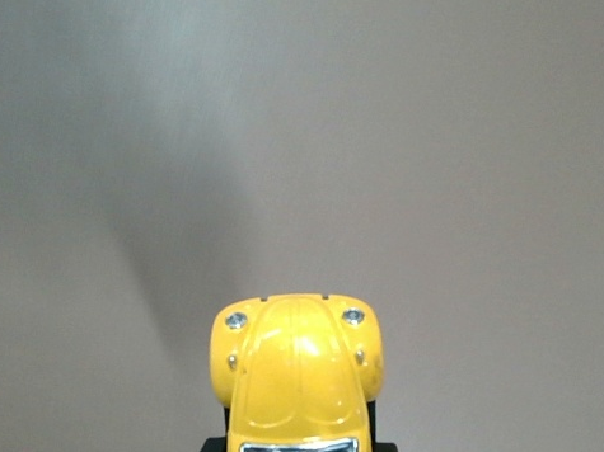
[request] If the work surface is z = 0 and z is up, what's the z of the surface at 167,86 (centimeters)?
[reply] 0.0
